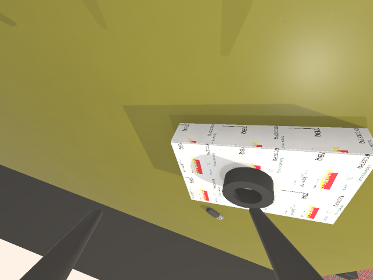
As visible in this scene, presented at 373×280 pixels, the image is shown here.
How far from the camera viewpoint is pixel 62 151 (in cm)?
39.2

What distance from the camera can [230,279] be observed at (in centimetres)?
59.3

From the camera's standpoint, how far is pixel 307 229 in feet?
1.067

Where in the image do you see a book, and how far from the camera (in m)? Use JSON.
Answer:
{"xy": [284, 153], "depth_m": 0.179}

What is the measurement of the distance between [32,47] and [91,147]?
174 millimetres

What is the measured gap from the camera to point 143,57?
18.9 cm

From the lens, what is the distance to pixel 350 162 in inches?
6.45

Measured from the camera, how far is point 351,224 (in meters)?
0.280

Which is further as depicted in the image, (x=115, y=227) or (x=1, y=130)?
(x=115, y=227)

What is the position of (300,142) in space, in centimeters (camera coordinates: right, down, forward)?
(10.6, 0.2, 17.7)

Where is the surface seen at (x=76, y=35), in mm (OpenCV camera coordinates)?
(-112, -106, 194)

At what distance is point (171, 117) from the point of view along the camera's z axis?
9.23 inches

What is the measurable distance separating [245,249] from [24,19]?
1.903ft

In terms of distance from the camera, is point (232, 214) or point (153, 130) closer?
point (153, 130)

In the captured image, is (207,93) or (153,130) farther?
(153,130)

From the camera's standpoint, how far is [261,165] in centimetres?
19.9

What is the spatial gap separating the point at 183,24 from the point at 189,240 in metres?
0.654

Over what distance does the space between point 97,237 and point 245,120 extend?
0.622m

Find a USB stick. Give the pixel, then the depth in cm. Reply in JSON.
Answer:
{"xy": [214, 213], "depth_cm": 37.0}
